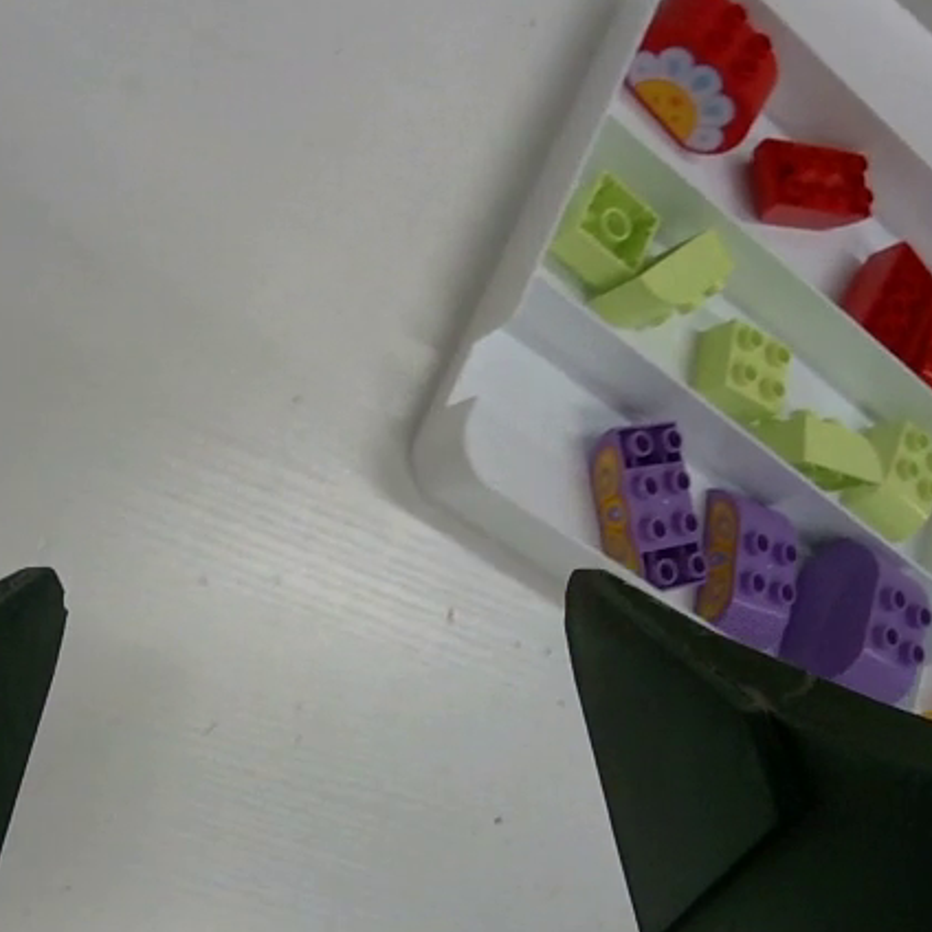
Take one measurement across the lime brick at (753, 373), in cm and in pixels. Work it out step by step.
Physical size ≈ 3.7 cm
Opposite edges: (695, 364), (786, 378)
Apparent size = √((786 − 695)² + (378 − 364)²) = 92 px
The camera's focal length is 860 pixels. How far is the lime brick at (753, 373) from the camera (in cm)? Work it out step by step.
Depth = focal length × physical size ÷ apparent size = 860 × 3.7 ÷ 92 = 34.6 cm
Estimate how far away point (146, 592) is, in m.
0.260
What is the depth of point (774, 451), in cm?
35.0
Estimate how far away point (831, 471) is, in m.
0.347
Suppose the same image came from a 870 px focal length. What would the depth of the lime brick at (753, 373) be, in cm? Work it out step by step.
Depth = focal length × physical size ÷ apparent size = 870 × 3.7 ÷ 92 = 35.0 cm
